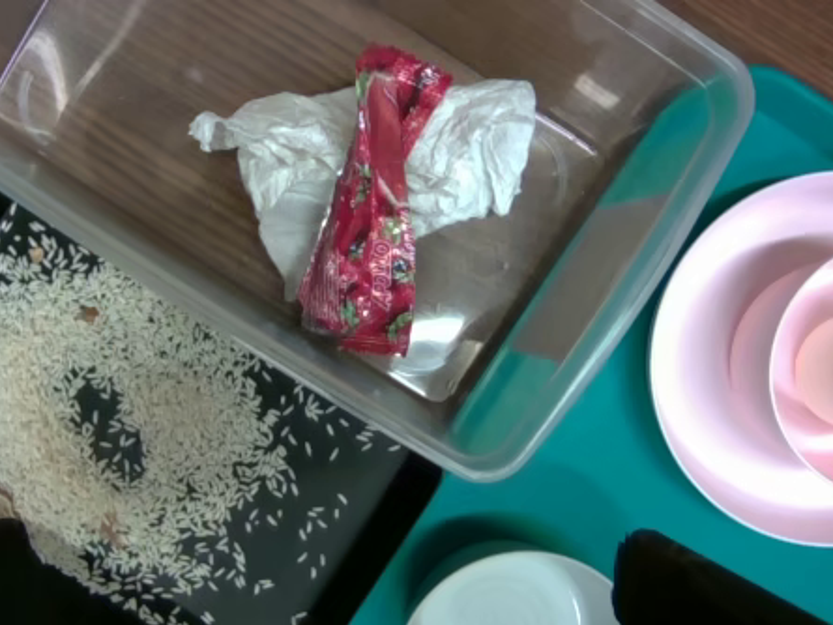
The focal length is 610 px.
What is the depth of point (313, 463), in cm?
32.3
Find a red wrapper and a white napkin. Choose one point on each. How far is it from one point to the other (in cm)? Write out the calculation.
Red wrapper: pixel (356, 292), depth ≈ 27.0 cm
White napkin: pixel (291, 131), depth ≈ 26.0 cm
Difference across the image ≈ 7.4 cm
Depth difference = 27.0 − 26.0 = 1.0 cm
Distance = √(difference across the image² + depth difference²) = √(7.4² + 1.0²) = 7.5 cm
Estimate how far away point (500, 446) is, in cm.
23.2
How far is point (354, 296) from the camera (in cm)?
27.0
